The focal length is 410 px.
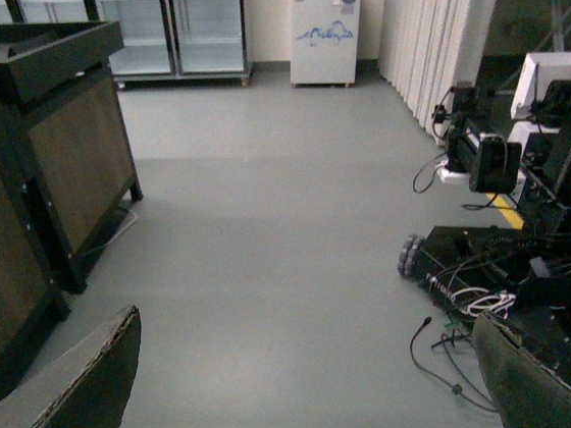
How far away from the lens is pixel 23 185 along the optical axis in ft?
3.540

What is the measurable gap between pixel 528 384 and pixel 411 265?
1220mm

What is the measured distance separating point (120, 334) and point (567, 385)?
0.287ft

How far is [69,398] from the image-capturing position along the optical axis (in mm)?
68

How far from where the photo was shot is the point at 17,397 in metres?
0.066

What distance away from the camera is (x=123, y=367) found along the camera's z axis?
8.7cm

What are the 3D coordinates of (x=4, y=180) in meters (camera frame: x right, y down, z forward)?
(-0.715, -0.085, 1.008)

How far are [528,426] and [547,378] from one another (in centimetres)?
1.3

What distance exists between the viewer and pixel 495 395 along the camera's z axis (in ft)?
0.298

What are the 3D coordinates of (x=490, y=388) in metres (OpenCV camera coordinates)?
(0.047, 0.040, 0.092)

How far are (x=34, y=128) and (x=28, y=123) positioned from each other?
2.6 cm

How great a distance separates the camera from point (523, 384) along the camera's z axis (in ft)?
0.268

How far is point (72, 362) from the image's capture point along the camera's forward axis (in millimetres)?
74

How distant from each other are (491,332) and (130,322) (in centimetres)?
8.3

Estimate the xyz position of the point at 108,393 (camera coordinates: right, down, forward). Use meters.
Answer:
(-0.036, 0.037, 0.080)

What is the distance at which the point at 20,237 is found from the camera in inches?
41.38

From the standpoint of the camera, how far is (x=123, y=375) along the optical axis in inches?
3.42

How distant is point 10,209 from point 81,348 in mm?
1157
